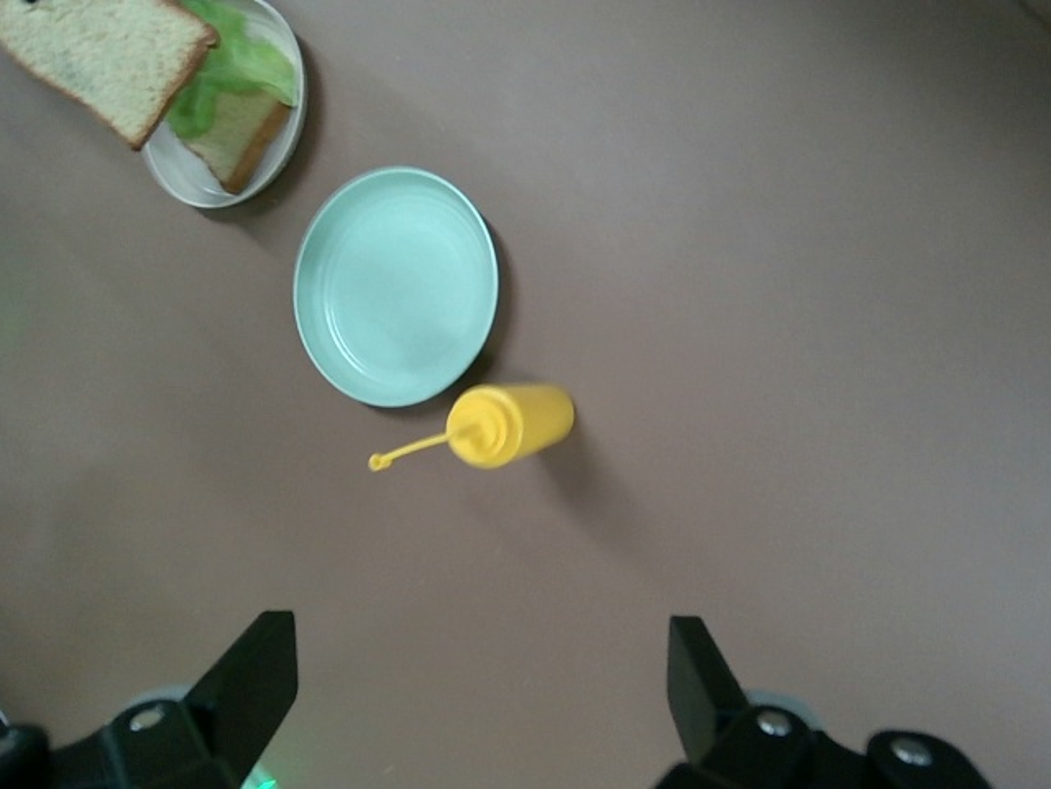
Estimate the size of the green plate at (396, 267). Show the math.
Physical size: about 19.8 cm
Opposite edges: (396, 168), (396, 405)
Apparent size = 405 - 168 = 237 px
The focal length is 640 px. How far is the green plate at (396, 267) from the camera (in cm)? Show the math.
Depth = focal length * physical size / apparent size = 640 * 19.8 / 237 = 53.5 cm
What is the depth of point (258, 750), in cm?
12.9
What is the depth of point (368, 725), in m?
0.578
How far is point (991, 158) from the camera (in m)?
0.401
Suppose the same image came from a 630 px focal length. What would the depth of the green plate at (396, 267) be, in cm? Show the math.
Depth = focal length * physical size / apparent size = 630 * 19.8 / 237 = 52.6 cm
